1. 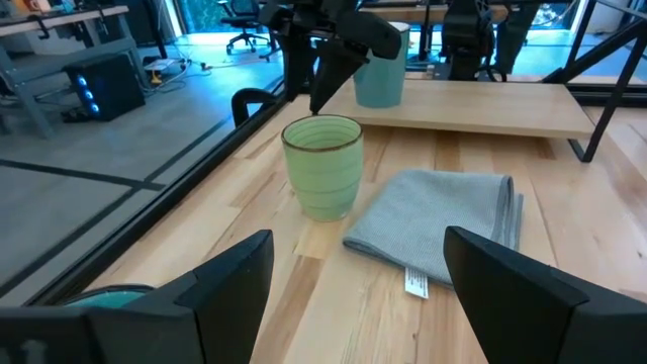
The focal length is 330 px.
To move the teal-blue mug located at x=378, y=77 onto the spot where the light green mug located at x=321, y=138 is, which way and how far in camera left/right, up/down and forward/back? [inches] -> 3 in left, 4 in down, 5 in back
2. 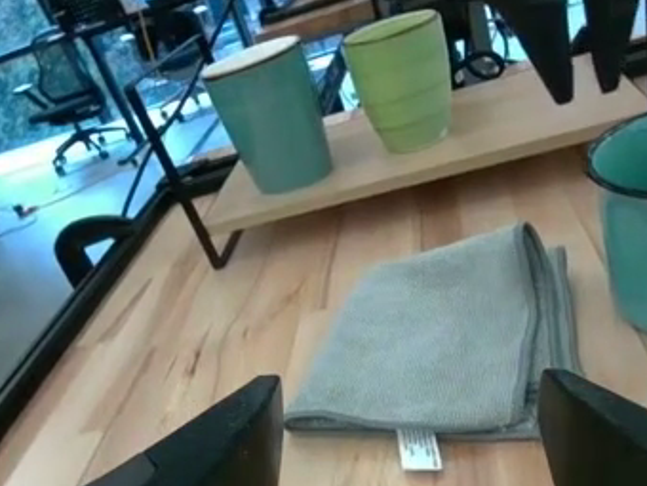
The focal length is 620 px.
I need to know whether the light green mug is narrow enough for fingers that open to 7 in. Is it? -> Yes
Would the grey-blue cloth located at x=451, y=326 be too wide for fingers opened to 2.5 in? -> Yes
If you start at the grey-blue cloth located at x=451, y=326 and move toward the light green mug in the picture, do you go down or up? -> Up
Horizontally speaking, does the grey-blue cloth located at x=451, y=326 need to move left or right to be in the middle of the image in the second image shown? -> Left
